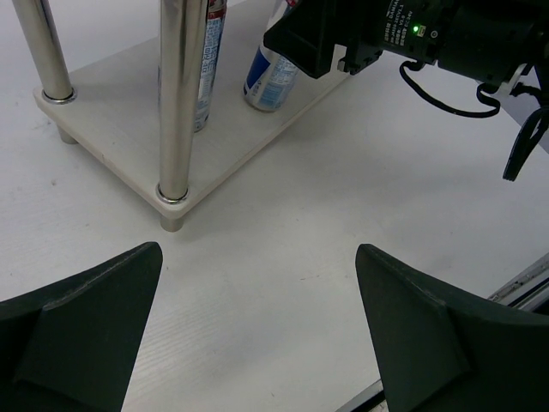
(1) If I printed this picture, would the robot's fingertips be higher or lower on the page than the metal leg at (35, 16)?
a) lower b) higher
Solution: a) lower
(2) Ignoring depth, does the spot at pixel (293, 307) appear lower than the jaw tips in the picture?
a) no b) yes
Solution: b) yes
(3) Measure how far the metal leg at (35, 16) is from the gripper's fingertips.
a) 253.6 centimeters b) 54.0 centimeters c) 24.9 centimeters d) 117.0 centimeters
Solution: c) 24.9 centimeters
